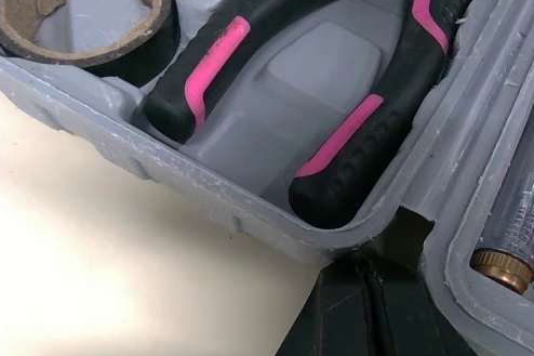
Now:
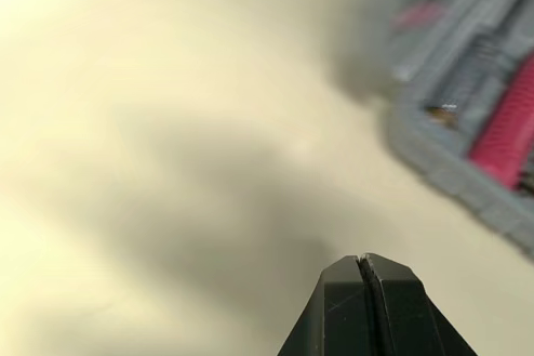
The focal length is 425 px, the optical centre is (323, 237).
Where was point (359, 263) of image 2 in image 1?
on the gripper
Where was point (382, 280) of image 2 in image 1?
on the gripper
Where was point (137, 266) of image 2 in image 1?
out of view
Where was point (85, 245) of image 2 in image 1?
out of view
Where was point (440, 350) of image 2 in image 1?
on the gripper
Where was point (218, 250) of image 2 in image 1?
out of view
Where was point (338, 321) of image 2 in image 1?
on the gripper
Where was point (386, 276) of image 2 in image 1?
on the gripper
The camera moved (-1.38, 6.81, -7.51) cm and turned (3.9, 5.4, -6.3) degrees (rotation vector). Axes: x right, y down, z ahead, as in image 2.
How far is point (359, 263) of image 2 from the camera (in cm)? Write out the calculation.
In image 1: it moves with the camera, so can't triangulate
Depth ≈ 9.3 cm
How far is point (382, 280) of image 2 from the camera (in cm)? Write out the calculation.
In image 1: it moves with the camera, so can't triangulate
Depth ≈ 7.5 cm
